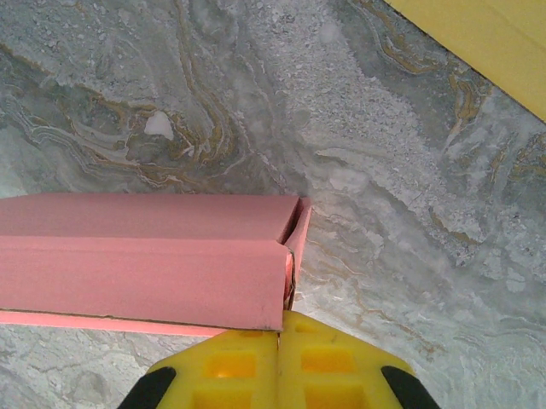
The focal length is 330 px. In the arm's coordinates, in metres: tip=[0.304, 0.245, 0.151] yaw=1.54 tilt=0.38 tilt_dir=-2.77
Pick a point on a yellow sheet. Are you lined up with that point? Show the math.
Yellow sheet: at (497, 36)
Where the gripper would land: (307, 238)
Error right in the image ~ 0.109 m
Error up in the image ~ 0.119 m
Image right, in the arm's axes = (cos(yaw), sin(yaw)) = (cos(1.54), sin(1.54)) = (0.031, 1.000)
Image up, in the arm's axes = (-sin(yaw), cos(yaw)) = (-1.000, 0.031)
Move = error right * image right + error up * image up = 0.109 * (0.031, 1.000) + 0.119 * (-1.000, 0.031) = (-0.116, 0.113) m
Target = tip + move = (0.304, 0.245) + (-0.116, 0.113) = (0.188, 0.358) m
Length of the move = sqrt((-0.116)**2 + 0.113**2) = 0.162 m
Lined up (within 0.02 m)? 0.162 >= 0.02, so no
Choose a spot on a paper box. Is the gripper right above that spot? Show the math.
Paper box: at (141, 263)
Where the gripper would land: (307, 238)
Error right in the image ~ -0.035 m
Error up in the image ~ 0.021 m (measured parallel to the ground, though from here the point appears below the landing spot)
Image right, in the arm's axes = (cos(yaw), sin(yaw)) = (cos(1.54), sin(1.54)) = (0.031, 1.000)
Image up, in the arm's axes = (-sin(yaw), cos(yaw)) = (-1.000, 0.031)
Move = error right * image right + error up * image up = -0.035 * (0.031, 1.000) + 0.021 * (-1.000, 0.031) = (-0.022, -0.034) m
Target = tip + move = (0.304, 0.245) + (-0.022, -0.034) = (0.282, 0.211) m
Length of the move = sqrt((-0.022)**2 + (-0.034)**2) = 0.040 m
Lined up (within 0.02 m)? 0.040 >= 0.02, so no
